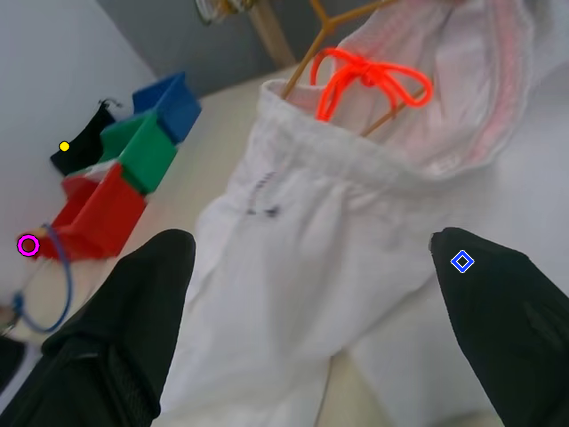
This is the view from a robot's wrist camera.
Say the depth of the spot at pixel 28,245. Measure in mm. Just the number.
505
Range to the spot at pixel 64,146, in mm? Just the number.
632
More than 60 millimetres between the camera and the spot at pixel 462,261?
yes
